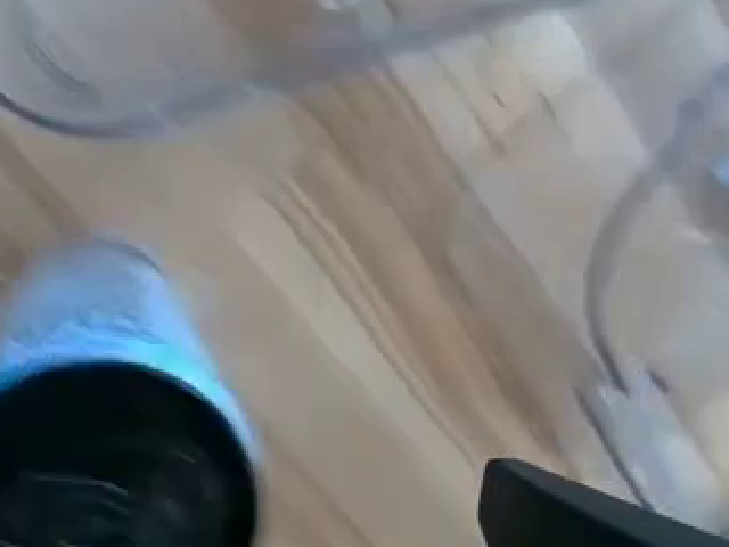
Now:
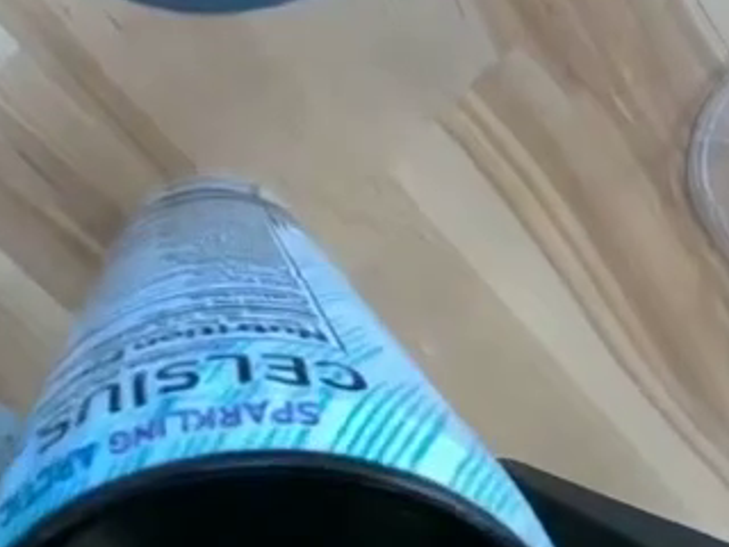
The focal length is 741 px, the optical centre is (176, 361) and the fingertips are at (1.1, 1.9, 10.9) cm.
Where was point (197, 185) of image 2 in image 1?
[88, 241]
